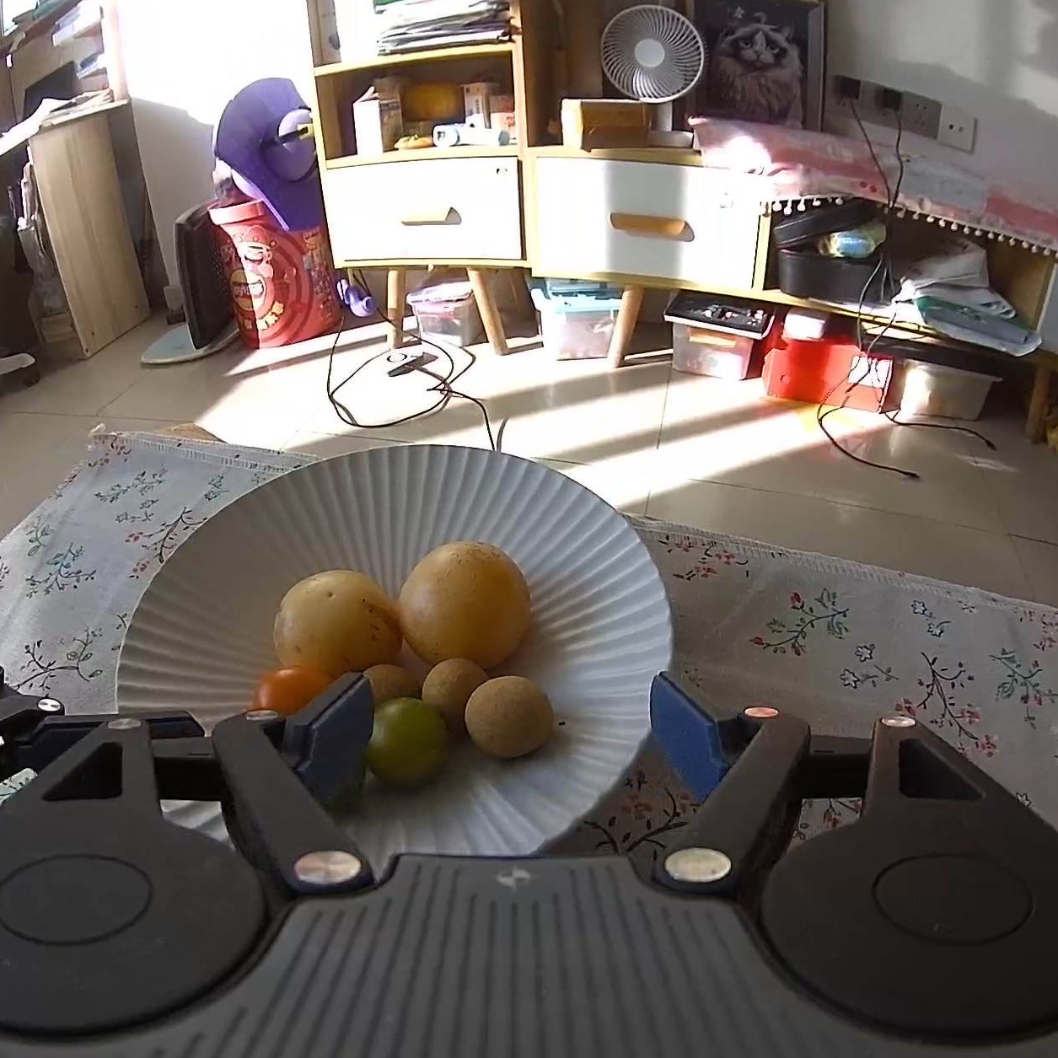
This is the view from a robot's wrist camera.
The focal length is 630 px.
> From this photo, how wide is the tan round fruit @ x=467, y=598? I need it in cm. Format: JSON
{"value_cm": 5}
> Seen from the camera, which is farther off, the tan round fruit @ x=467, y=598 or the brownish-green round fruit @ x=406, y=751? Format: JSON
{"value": "tan round fruit"}
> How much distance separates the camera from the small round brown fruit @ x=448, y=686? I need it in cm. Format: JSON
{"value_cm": 20}
